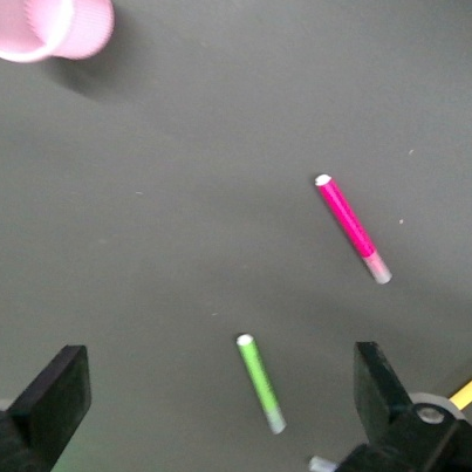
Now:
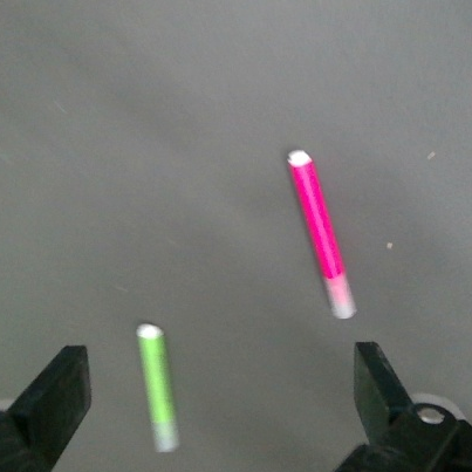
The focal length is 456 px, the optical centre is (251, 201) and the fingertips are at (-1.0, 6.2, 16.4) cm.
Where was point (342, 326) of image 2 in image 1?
[385, 292]
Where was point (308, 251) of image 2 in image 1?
[347, 245]
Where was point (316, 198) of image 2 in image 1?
[343, 204]
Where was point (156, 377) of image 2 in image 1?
[258, 373]
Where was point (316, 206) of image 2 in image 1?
[345, 210]
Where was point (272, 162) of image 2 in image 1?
[303, 187]
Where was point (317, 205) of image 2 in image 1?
[345, 209]
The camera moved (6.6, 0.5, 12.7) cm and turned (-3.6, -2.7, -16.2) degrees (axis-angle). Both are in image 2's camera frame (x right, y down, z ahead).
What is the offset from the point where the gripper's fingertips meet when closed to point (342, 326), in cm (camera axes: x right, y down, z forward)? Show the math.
Match in image 1: (385, 292)
Lens distortion: small
Without the rotation = (385, 292) rotated by (3.6, 2.7, 16.2) degrees = (380, 301)
Shift in x = 380 - 342 = 38 px
Pixels from centre = 380 - 251 = 129 px
Depth = (focal length * move right - pixels from centre * move ahead) / shift = (456 * 6.6 - 129 * 12.7) / 38 = (3009.6 - 1638.3) / 38 = 1371.3 / 38 = 36.1 cm
Right of the camera = (x - centre x) * depth / focal length = (342 - 251) * 36.1 / 456 = 7.2 cm
Down from the camera = (y - centre y) * depth / focal length = (326 - 201) * 36.1 / 456 = 9.9 cm
From the fingertips = (right, down, depth) - fingertips = (7.2, 9.9, 36.1) - (-1.0, 6.2, 16.4) = (8.2, 3.7, 19.7) cm
Would closing now pinch that exact spot? no
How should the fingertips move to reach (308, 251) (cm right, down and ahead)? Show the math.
Match in image 1: (347, 245)
Lens distortion: small
Without the rotation = (347, 245) rotated by (3.6, 2.7, 16.2) degrees = (357, 245)
Shift in x = 357 - 308 = 49 px
Pixels from centre = 357 - 251 = 106 px
Depth = (focal length * move right - pixels from centre * move ahead) / shift = (456 * 6.6 - 106 * 12.7) / 49 = (3009.6 - 1346.2) / 49 = 1663.4 / 49 = 33.9 cm
Right of the camera = (x - centre x) * depth / focal length = (308 - 251) * 33.9 / 456 = 4.2 cm
Down from the camera = (y - centre y) * depth / focal length = (251 - 201) * 33.9 / 456 = 3.7 cm
From the fingertips = (right, down, depth) - fingertips = (4.2, 3.7, 33.9) - (-1.0, 6.2, 16.4) = (5.2, -2.5, 17.5) cm
Would closing now pinch that exact spot? no
